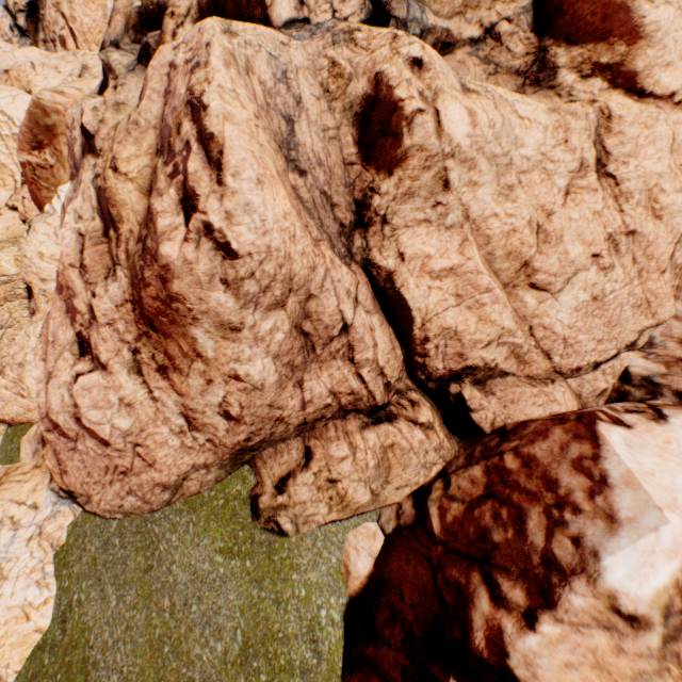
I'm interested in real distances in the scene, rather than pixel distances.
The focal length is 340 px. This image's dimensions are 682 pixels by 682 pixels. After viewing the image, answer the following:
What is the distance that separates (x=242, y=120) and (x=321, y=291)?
216 centimetres

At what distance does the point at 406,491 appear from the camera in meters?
5.14

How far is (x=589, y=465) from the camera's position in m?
3.68

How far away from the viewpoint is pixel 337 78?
4770mm

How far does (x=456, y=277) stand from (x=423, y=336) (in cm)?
97

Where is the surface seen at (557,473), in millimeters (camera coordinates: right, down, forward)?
(2432, 1488, 3824)

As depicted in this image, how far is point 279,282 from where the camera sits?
416 centimetres

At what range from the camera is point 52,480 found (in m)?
6.50

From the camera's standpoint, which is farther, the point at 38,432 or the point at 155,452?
the point at 38,432

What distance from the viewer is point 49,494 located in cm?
635

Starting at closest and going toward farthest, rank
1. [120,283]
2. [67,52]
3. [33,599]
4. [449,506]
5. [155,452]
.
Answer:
[449,506] → [120,283] → [155,452] → [33,599] → [67,52]

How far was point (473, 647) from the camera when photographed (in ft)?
10.4

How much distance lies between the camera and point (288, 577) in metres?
4.86

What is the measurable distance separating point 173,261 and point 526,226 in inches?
188

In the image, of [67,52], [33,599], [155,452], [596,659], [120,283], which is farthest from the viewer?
[67,52]

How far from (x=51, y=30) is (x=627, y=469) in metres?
116

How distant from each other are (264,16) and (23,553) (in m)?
9.70

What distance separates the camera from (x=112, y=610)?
5285 mm

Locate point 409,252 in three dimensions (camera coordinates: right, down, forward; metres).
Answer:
(1.01, -1.30, 5.00)

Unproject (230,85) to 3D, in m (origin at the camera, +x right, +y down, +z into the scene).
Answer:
(-1.26, -2.92, 3.90)

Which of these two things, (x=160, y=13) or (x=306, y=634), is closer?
(x=306, y=634)

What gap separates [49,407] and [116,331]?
203 centimetres

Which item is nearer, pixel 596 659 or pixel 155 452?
pixel 596 659
